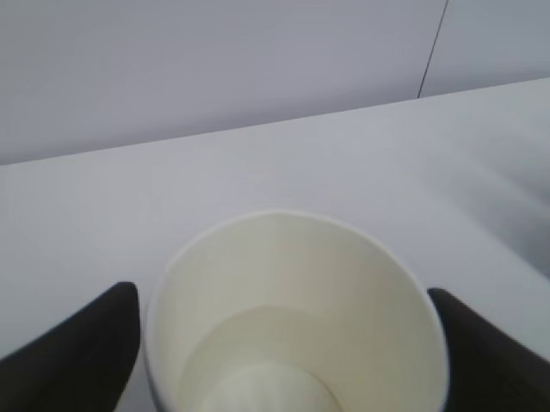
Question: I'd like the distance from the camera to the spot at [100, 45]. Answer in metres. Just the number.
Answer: 0.274

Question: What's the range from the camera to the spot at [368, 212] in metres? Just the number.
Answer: 0.272

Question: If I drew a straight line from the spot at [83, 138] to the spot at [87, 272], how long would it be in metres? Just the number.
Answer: 0.130

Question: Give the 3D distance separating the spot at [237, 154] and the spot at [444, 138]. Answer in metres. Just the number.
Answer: 0.181

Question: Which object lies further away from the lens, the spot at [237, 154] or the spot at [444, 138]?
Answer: spot at [444, 138]

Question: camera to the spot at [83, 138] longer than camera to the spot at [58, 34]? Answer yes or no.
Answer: Yes.

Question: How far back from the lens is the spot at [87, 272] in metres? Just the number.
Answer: 0.214

